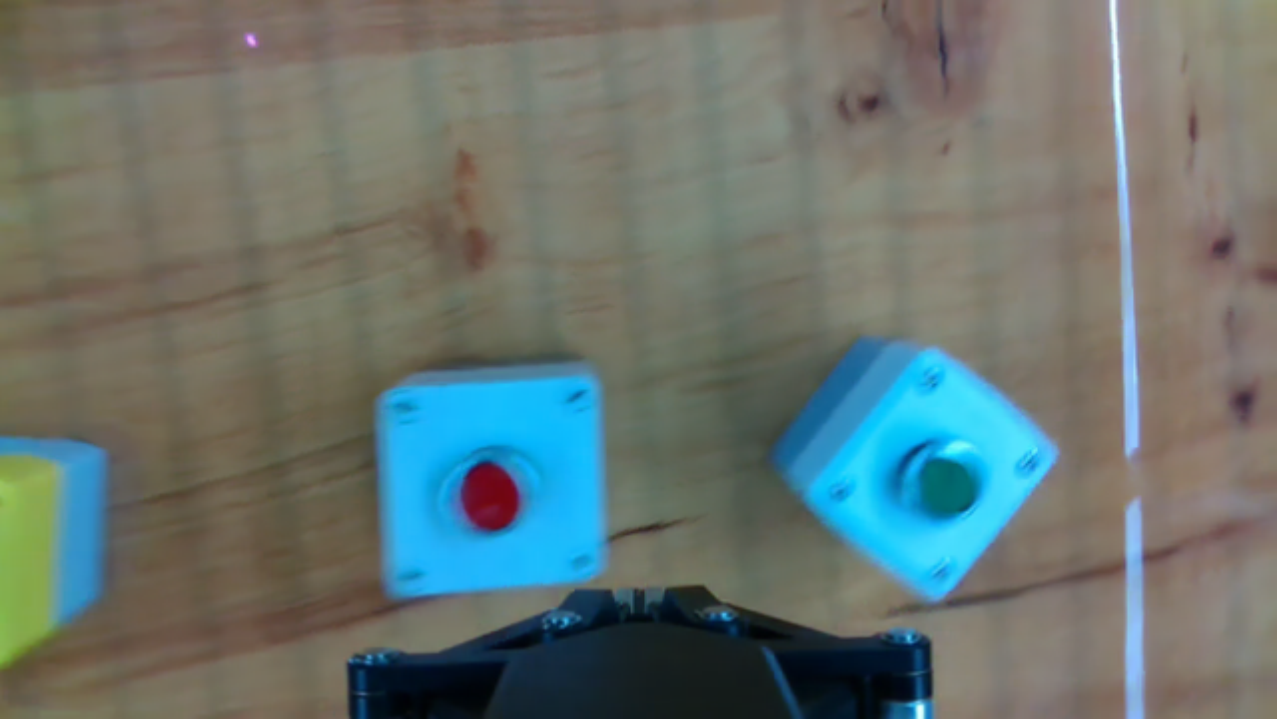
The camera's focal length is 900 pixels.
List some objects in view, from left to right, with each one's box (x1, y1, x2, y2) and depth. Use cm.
white box with red button: [377, 361, 607, 599]; 30.6 cm
white box with green button: [772, 338, 1058, 601]; 33.7 cm

